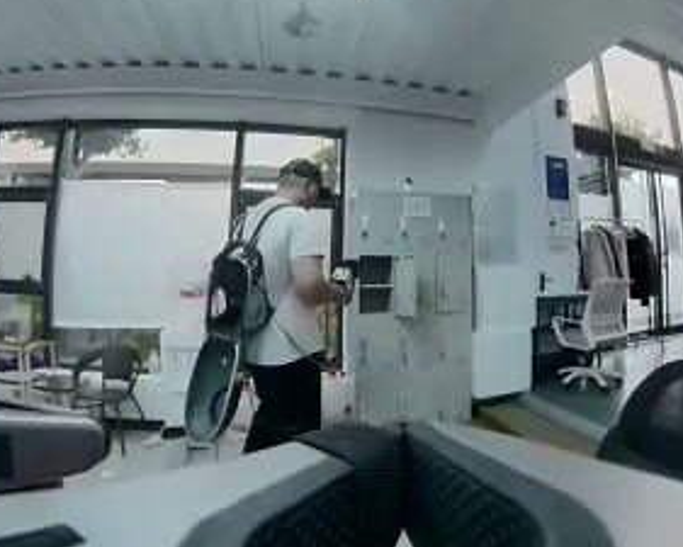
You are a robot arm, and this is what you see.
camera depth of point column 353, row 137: 323.9cm.
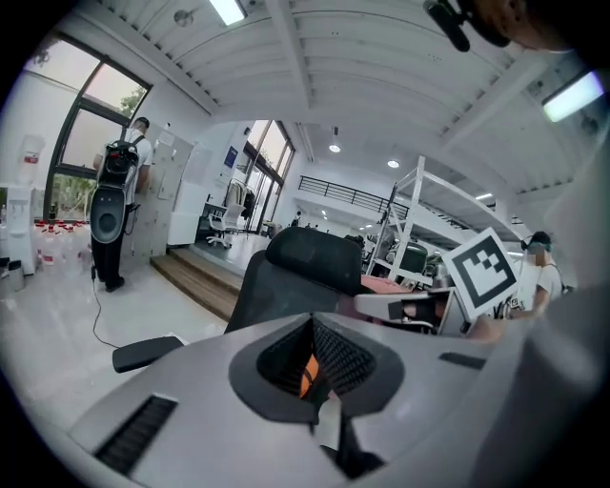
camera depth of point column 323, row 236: 51.8cm.
